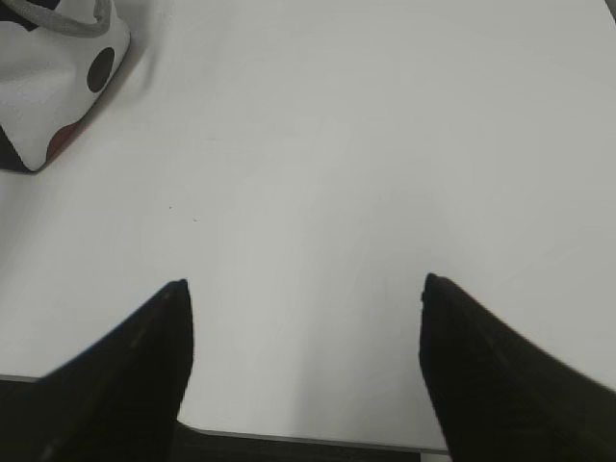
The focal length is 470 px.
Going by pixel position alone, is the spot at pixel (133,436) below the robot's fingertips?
Yes.
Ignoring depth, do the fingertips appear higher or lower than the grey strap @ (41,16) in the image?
Lower.
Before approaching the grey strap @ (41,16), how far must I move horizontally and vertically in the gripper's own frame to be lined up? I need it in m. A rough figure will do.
0.20 metres to the left / 0.06 metres up.
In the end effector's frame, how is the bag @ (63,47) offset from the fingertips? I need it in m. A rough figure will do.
0.21 metres to the left / 0.03 metres up / 0.35 metres forward.
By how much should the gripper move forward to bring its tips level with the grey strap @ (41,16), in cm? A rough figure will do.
Approx. 31 centimetres.
